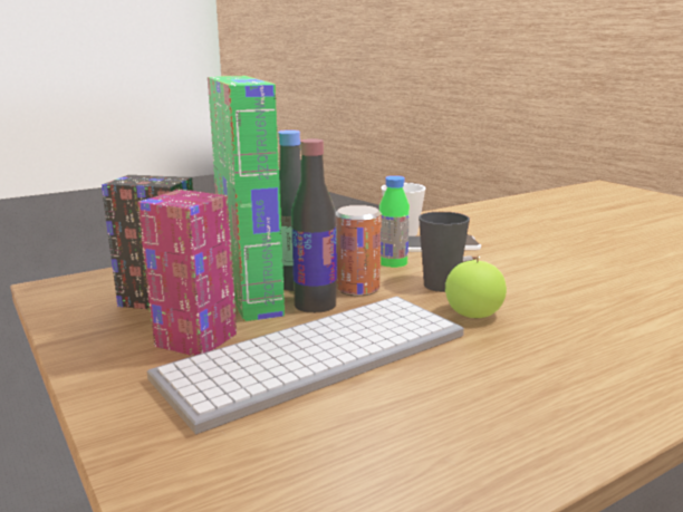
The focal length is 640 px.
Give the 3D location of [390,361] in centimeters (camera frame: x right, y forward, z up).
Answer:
(5.6, 73.6, -12.2)

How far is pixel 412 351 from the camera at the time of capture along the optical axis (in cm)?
75.4

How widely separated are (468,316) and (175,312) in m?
0.37

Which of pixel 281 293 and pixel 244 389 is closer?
pixel 244 389

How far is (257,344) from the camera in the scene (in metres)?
0.75

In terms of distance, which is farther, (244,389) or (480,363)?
(480,363)

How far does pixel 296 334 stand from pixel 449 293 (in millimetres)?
213

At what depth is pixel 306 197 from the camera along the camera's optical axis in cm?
83.6

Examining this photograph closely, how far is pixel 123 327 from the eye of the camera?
84.0 cm

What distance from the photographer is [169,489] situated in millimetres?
536

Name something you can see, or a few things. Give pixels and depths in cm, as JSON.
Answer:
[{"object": "bottle", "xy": [394, 224], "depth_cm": 102.8}, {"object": "can", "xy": [357, 250], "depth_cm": 90.7}, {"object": "box", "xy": [249, 189], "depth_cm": 80.0}]

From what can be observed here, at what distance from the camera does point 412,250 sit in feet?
3.69

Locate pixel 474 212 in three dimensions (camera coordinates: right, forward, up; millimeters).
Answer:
(290, 1383, 95)

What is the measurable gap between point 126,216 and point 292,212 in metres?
0.22

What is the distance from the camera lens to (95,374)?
0.72 meters

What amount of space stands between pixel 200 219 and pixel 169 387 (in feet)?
0.61

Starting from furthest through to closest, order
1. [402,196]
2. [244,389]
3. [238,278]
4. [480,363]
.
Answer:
[402,196] > [238,278] > [480,363] > [244,389]

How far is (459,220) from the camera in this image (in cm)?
96.0
